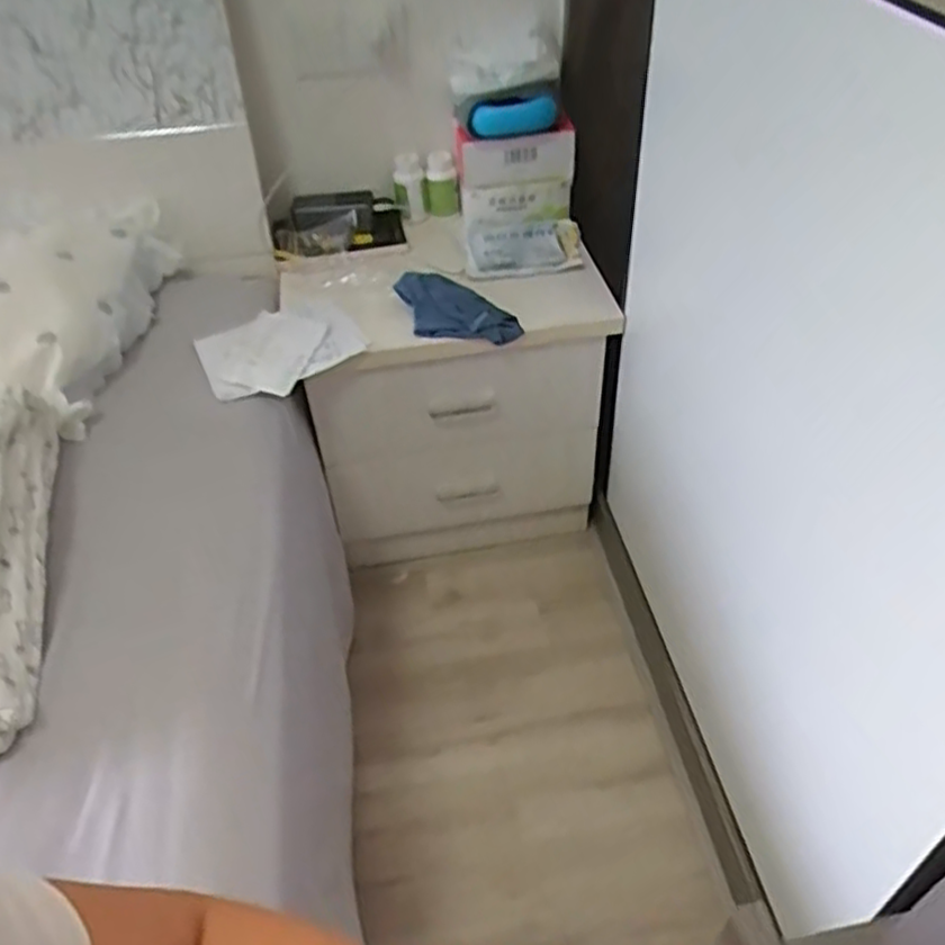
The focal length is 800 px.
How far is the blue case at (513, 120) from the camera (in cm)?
120.5
